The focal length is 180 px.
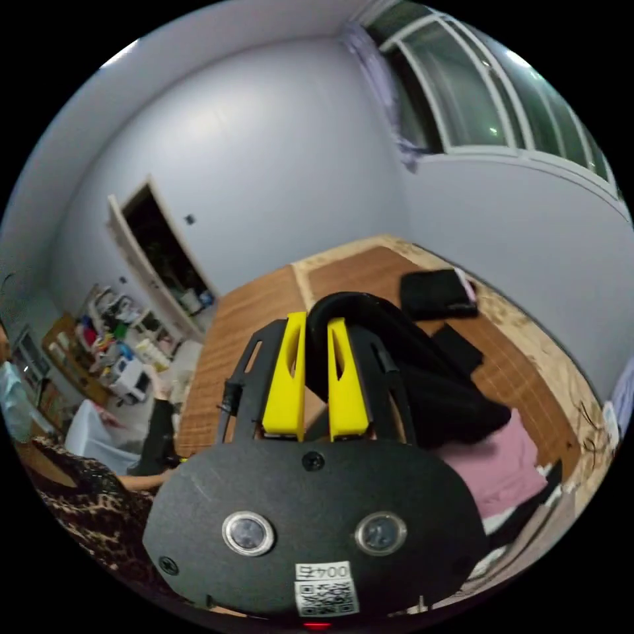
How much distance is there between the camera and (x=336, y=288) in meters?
1.307

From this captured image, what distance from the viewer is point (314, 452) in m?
0.048

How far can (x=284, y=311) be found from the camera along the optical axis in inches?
51.08
